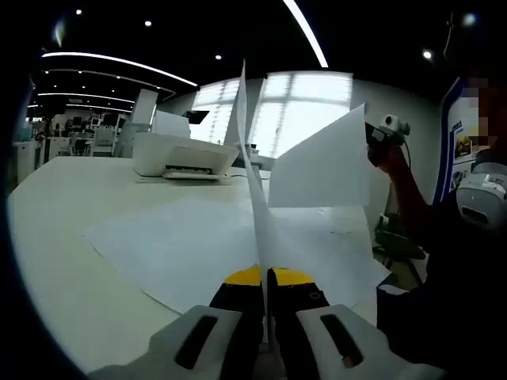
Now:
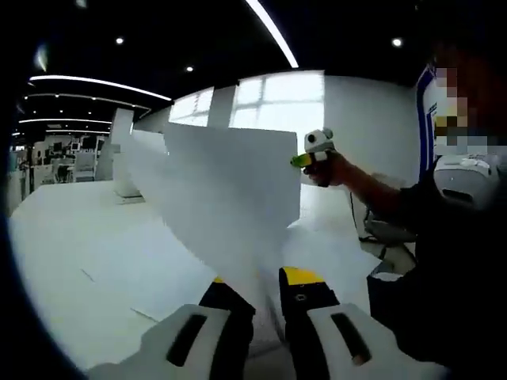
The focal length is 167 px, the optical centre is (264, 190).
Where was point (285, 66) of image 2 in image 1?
[315, 64]
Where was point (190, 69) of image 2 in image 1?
[218, 57]
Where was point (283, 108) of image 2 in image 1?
[309, 106]
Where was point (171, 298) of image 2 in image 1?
[183, 286]
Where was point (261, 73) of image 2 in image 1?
[291, 69]
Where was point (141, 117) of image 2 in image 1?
[165, 100]
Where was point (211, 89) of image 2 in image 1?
[239, 79]
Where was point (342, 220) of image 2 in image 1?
[357, 227]
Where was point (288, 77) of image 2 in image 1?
[317, 76]
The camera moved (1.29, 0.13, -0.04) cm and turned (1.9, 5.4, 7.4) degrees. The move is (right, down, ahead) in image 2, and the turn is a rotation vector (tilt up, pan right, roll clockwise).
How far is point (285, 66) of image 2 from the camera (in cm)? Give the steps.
In image 1: (315, 64)
Lens distortion: too large to triangulate
Depth by eye ≈ 243.8 cm
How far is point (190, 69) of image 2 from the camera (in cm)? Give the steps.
In image 1: (218, 57)
Lens distortion: too large to triangulate
Depth by eye ≈ 219.6 cm
